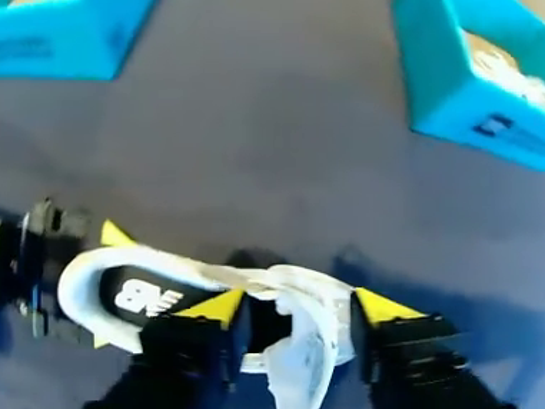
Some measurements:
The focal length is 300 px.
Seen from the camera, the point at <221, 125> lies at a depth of 34 cm.
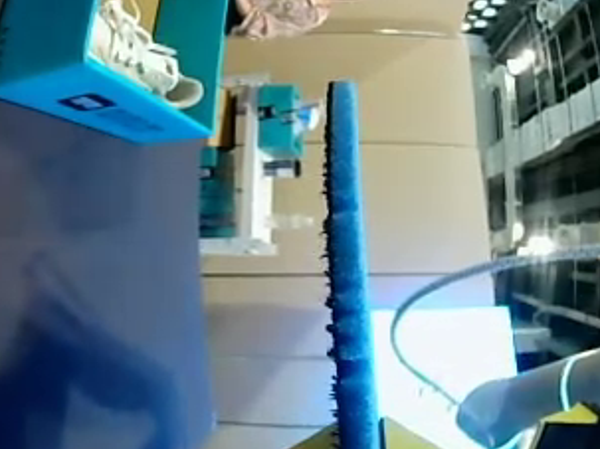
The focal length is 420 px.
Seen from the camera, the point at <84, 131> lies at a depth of 51 cm.
